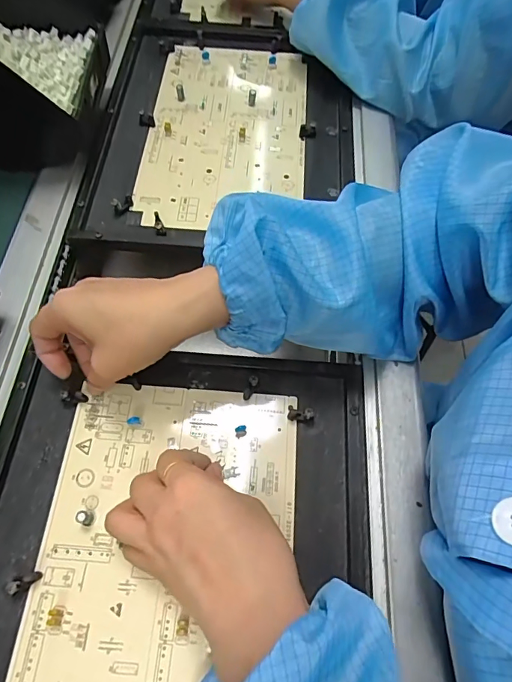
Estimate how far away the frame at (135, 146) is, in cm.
48.0
